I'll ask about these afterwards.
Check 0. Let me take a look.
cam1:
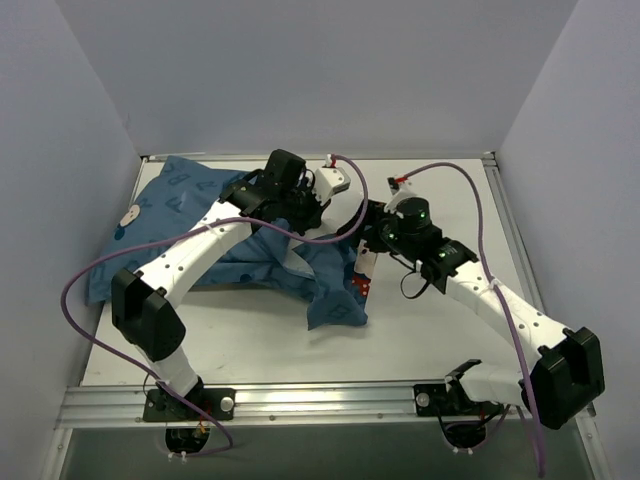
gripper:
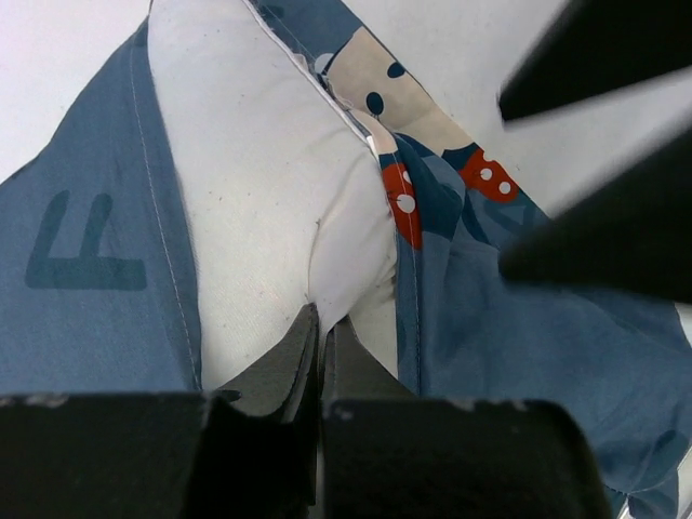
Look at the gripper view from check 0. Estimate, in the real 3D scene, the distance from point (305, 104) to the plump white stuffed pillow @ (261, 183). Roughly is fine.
44 millimetres.
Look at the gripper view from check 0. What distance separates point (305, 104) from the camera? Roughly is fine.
199 millimetres.
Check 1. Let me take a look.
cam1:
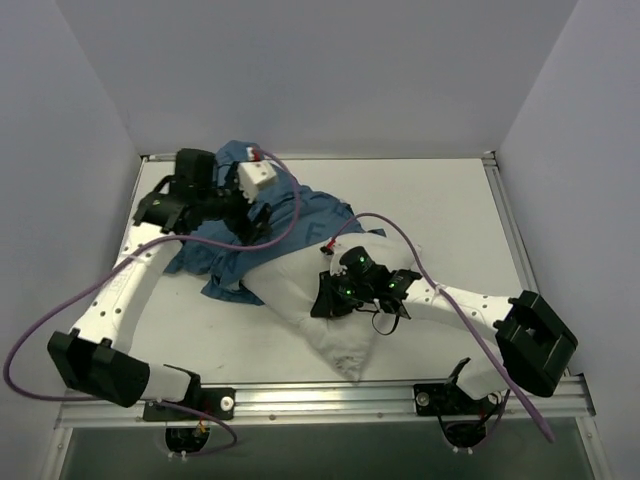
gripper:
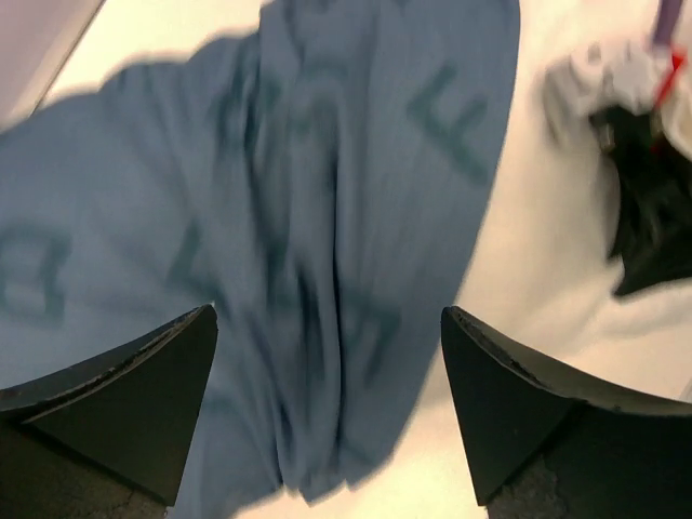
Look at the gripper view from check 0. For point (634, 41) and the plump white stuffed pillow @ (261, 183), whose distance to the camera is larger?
The plump white stuffed pillow @ (261, 183).
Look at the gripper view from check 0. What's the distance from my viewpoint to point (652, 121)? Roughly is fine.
328 millimetres.
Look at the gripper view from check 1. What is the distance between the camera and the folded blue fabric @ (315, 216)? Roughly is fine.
204 millimetres.
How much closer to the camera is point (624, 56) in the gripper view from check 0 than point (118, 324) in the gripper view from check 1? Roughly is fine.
84 millimetres.
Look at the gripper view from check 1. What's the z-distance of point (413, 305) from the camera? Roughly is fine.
224 millimetres.
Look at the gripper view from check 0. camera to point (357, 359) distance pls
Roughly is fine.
94 millimetres.
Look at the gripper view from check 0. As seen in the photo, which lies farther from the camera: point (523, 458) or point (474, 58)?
Point (474, 58).
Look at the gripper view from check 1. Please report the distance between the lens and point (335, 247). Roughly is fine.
210 millimetres.
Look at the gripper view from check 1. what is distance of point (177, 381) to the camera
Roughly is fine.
115 millimetres.
